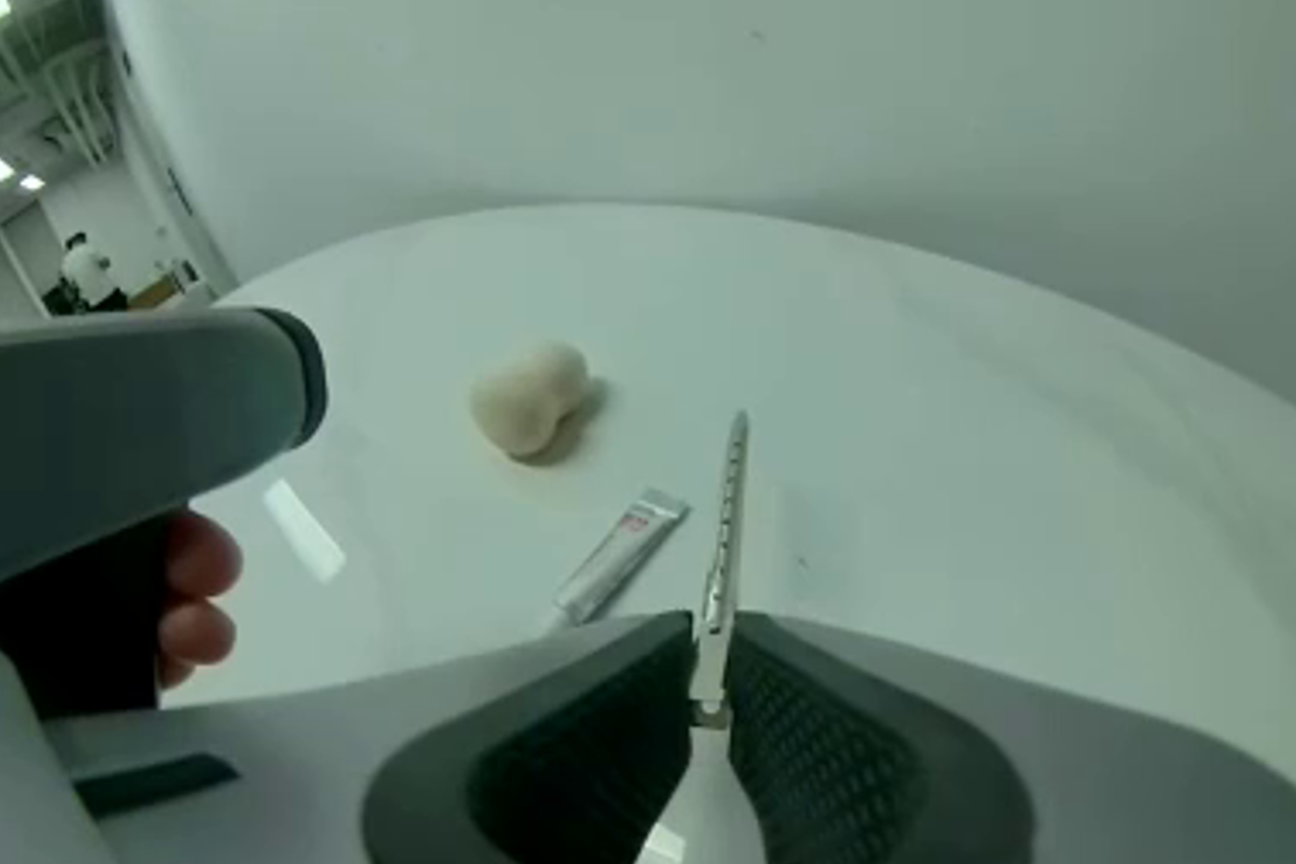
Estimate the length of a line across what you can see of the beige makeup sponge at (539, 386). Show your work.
Physical size ~ 5.4 cm
Edges: (489, 438), (576, 350)
Size in pixels = sqrt((576 - 489)**2 + (438 - 350)**2) = 124 px
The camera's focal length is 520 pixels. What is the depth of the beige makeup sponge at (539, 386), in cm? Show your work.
Distance = focal length * physical size / size in pixels = 520 * 5.4 / 124 = 22.6 cm
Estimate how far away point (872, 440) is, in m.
0.21
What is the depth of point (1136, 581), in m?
0.14
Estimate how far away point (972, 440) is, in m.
0.20
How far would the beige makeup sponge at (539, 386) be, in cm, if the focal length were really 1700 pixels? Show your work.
Distance = focal length * physical size / size in pixels = 1700 * 5.4 / 124 = 74.0 cm
